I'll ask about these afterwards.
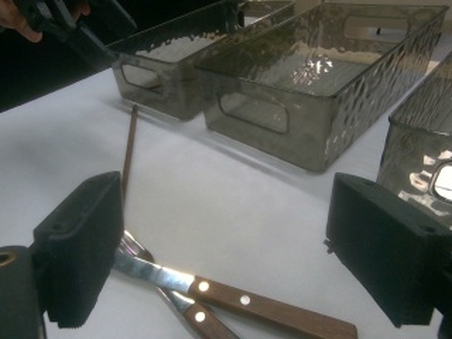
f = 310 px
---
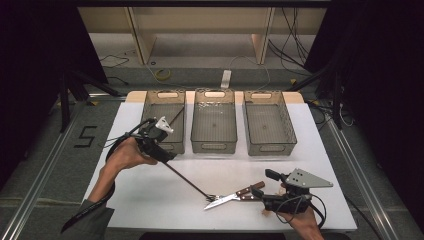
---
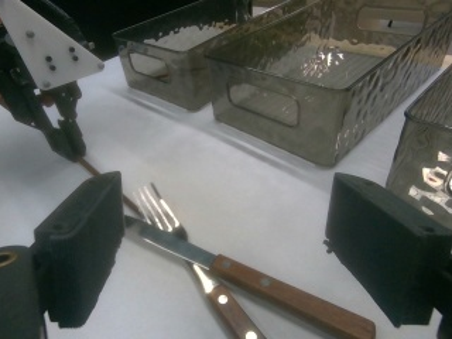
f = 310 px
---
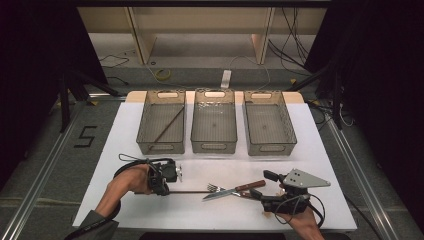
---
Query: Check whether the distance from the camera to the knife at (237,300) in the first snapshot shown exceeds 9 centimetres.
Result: Yes
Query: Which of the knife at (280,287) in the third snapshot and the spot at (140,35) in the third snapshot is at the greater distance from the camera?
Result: The spot at (140,35) in the third snapshot
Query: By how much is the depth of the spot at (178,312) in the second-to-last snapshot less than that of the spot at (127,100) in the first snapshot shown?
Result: 25.6 centimetres
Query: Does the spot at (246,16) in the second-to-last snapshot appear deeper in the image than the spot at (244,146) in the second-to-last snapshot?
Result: Yes
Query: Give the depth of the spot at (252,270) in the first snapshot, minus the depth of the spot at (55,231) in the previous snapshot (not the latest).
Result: 15.3 centimetres
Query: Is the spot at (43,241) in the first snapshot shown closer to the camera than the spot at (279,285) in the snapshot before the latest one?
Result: Yes
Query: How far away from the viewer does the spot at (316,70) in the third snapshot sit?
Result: 43.2 centimetres
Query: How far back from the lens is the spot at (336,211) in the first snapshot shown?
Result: 10.0 centimetres
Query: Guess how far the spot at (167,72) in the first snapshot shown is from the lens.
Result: 34.6 centimetres
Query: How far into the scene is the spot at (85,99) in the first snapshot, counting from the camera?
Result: 47.1 centimetres
